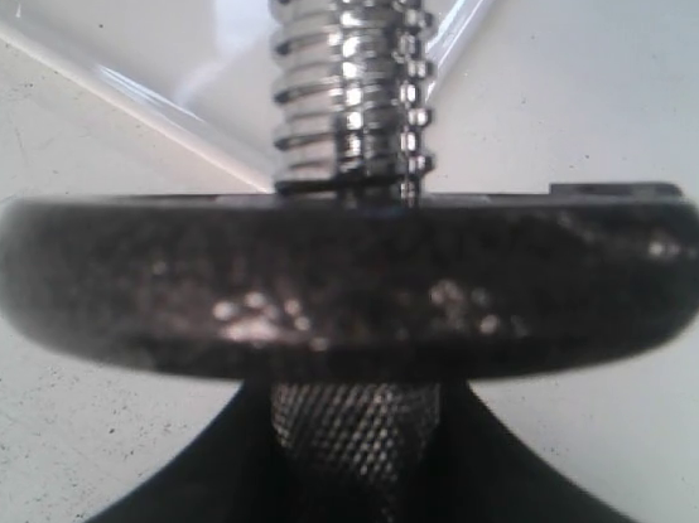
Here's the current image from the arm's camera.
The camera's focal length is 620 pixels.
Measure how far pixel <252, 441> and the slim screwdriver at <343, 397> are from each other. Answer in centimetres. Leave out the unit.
No slim screwdriver in view.

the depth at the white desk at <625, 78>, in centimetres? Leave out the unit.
33.3

